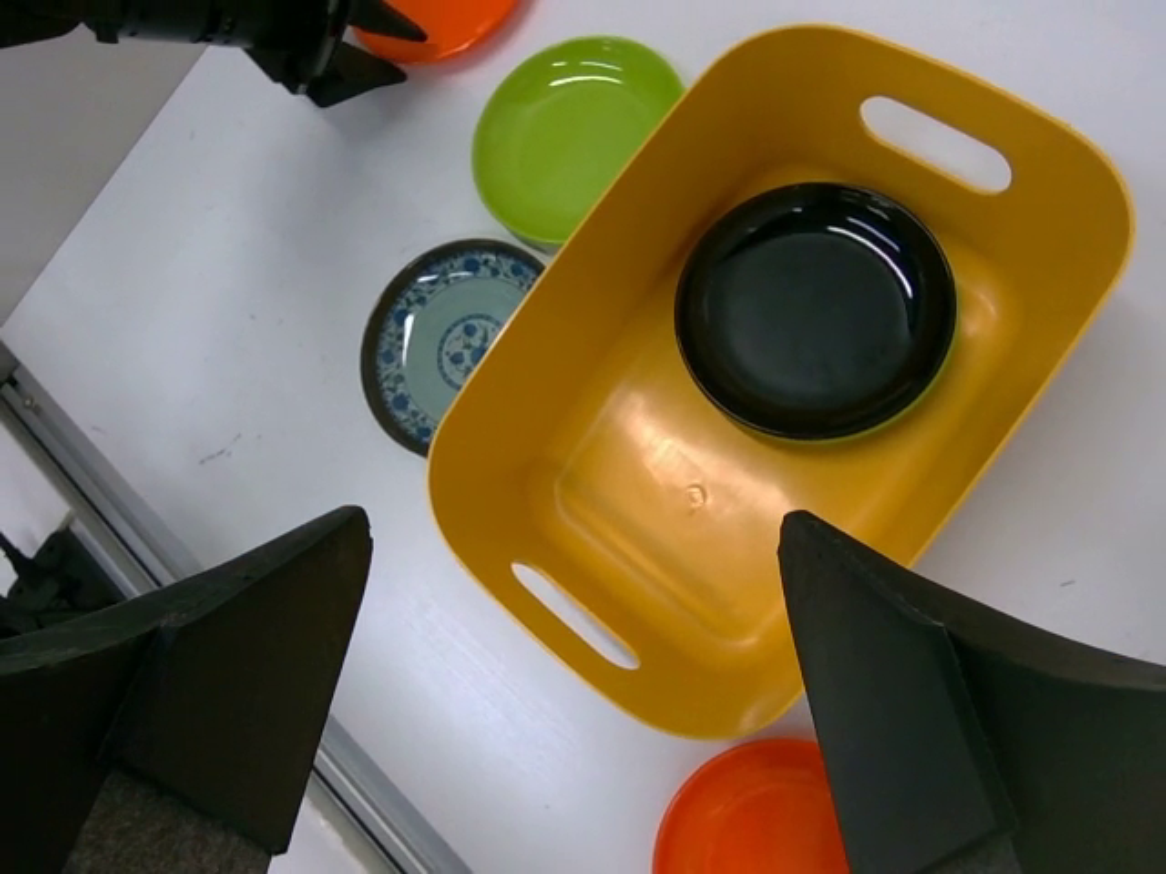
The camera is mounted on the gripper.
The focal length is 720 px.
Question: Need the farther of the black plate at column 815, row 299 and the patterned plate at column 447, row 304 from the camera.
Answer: patterned plate

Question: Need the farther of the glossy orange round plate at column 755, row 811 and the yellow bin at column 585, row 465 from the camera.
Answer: yellow bin

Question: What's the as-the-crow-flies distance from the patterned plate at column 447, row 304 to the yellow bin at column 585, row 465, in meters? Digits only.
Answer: 0.151

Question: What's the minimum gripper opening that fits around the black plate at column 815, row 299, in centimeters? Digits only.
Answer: 15.0

